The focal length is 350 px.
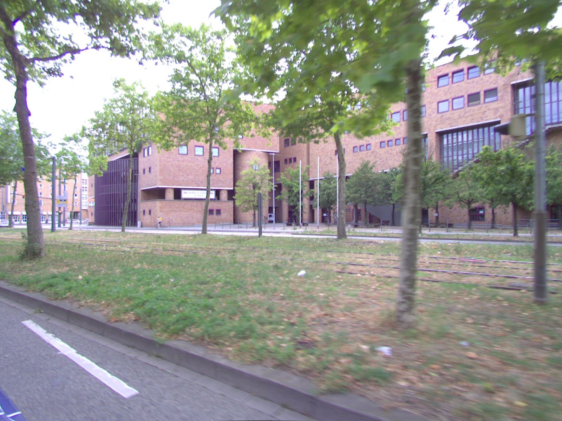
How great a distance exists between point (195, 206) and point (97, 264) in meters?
47.2

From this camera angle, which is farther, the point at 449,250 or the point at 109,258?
the point at 449,250

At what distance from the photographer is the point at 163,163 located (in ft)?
174

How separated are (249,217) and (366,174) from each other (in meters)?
25.4

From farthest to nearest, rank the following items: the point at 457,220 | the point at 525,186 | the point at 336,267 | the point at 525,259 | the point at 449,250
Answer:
the point at 457,220, the point at 525,186, the point at 449,250, the point at 525,259, the point at 336,267

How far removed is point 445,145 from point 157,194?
1770 inches

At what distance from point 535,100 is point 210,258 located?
842 cm

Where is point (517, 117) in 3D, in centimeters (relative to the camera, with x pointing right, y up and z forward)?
(336, 130, 516)

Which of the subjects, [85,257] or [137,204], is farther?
[137,204]

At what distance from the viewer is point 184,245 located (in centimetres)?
1775

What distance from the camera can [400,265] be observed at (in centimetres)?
976

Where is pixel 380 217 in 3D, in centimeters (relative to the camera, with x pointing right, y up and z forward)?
(1409, -96, 5080)

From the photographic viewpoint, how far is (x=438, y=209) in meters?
41.9

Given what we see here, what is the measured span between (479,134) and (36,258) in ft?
167

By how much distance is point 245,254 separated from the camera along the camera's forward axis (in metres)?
12.4

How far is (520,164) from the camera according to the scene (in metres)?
22.2

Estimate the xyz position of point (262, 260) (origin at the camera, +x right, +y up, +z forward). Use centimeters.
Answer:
(-56, -149, 1071)

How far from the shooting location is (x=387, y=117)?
4438 millimetres

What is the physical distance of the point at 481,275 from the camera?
25.6ft

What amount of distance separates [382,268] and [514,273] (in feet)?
9.11

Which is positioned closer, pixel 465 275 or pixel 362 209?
pixel 465 275

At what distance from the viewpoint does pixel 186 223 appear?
5433 centimetres

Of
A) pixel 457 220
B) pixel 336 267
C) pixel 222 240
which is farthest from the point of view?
pixel 457 220
